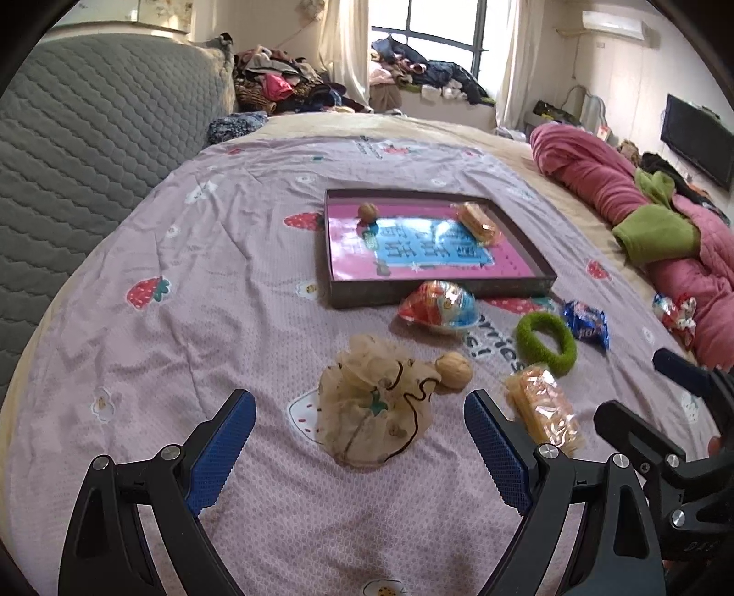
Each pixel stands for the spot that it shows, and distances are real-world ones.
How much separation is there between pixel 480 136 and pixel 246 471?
157.9 centimetres

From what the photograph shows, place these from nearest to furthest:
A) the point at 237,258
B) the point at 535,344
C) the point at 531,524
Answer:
the point at 531,524 → the point at 535,344 → the point at 237,258

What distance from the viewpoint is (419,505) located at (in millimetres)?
156

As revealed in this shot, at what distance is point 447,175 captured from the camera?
1.859 feet

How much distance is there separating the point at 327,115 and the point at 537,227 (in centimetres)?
128.2

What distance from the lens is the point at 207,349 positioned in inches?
9.15

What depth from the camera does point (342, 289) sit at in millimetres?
284

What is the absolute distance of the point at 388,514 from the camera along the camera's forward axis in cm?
15.2

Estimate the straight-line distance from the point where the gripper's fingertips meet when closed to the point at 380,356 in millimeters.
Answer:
60

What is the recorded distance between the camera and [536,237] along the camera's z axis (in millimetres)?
436

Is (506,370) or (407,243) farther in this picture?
(407,243)

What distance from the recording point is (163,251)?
32.6 centimetres

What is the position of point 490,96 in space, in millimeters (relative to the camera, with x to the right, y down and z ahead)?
(1369, -2344, 2140)

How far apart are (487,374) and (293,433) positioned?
0.18 meters

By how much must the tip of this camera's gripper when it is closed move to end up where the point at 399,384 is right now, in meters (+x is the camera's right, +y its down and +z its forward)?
(0.025, 0.012, 0.054)

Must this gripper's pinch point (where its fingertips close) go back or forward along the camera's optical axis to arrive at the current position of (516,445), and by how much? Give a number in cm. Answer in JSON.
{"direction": "back", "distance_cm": 5.8}

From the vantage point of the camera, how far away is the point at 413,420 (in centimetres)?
17.9

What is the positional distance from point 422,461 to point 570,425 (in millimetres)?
124

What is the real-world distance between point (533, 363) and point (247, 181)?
0.57m

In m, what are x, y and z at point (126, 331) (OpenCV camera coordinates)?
(-0.256, 0.019, 0.228)

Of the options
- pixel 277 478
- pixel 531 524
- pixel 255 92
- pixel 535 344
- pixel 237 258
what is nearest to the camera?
pixel 531 524

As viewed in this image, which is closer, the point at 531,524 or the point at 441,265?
the point at 531,524

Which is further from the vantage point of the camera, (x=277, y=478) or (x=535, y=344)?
(x=535, y=344)

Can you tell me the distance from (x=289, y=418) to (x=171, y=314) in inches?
6.91

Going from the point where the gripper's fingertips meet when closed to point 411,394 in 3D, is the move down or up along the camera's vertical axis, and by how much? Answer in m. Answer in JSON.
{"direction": "down", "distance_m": 0.020}

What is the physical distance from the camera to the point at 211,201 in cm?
43.6

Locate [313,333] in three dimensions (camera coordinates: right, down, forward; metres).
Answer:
(-0.046, 0.018, 0.262)
